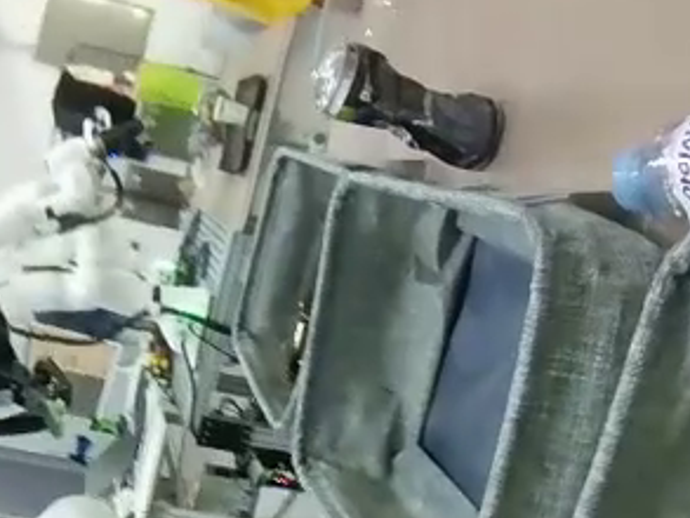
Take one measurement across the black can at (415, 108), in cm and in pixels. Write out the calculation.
True size ≈ 14.3 cm
Endpoints: (316, 68), (500, 143)
Size in the image = √((500 − 316)² + (143 − 68)²) = 199 px
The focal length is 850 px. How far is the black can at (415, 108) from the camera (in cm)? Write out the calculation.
Depth = focal length × true size / size in the image = 850 × 14.3 / 199 = 61.1 cm
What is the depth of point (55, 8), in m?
5.657
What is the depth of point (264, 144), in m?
2.202
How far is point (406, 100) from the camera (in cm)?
56.7
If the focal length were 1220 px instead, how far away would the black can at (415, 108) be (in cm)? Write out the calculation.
Depth = focal length × true size / size in the image = 1220 × 14.3 / 199 = 87.7 cm
